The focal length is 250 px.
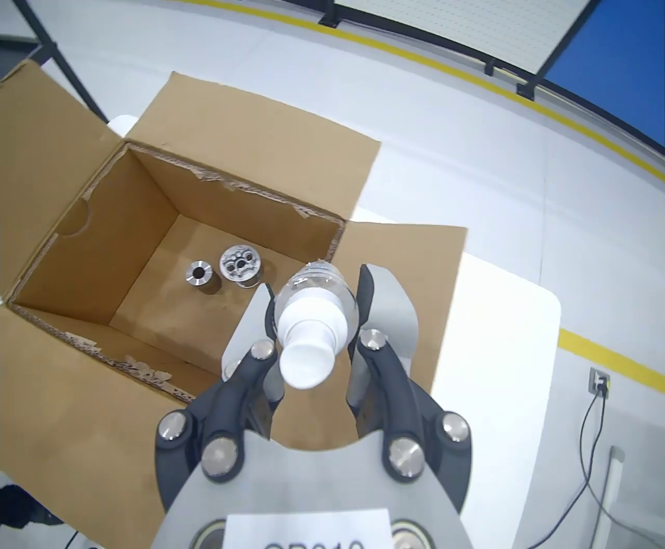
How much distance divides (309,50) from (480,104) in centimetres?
122.0

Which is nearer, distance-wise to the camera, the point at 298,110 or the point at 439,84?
the point at 298,110

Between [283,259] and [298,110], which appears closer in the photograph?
[298,110]

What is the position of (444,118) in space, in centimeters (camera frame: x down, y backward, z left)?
(-98.1, -151.3, -76.2)

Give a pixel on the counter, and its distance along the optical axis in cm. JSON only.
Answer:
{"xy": [493, 322], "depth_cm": 42.1}

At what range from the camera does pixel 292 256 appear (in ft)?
1.375

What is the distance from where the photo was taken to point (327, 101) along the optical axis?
1.481 metres

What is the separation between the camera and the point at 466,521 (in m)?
0.332

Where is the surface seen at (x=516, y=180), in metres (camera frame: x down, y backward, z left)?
(-0.549, -1.395, -1.128)

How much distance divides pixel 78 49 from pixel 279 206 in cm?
249.7

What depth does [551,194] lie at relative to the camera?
54.47 inches

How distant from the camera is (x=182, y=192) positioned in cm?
36.1

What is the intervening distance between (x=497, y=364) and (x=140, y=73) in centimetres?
224.1

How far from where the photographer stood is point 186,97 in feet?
1.034

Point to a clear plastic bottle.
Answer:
[311,318]

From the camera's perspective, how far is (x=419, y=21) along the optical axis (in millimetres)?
1582

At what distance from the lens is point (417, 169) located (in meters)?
1.364

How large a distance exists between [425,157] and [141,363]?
1573mm

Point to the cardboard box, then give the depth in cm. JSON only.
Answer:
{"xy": [151, 219], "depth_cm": 38.6}

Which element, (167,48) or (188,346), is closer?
(188,346)
